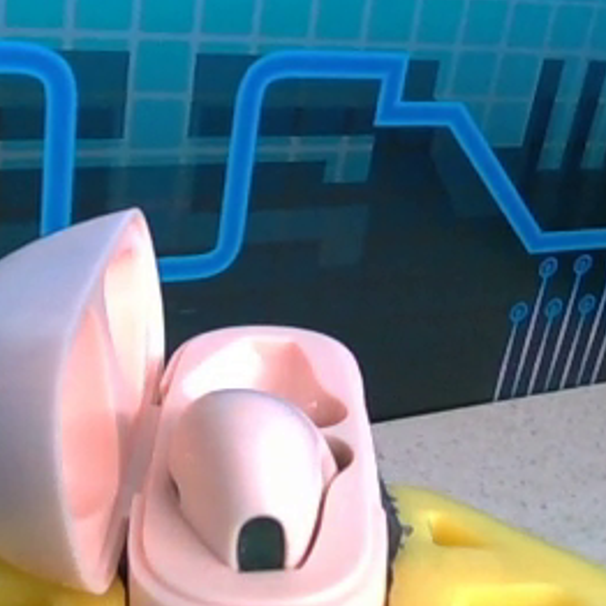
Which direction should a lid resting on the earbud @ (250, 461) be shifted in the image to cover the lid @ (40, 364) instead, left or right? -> Left.
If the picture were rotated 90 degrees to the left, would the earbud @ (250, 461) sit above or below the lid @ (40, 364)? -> Above.
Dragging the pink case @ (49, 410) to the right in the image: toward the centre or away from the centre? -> Toward the centre.
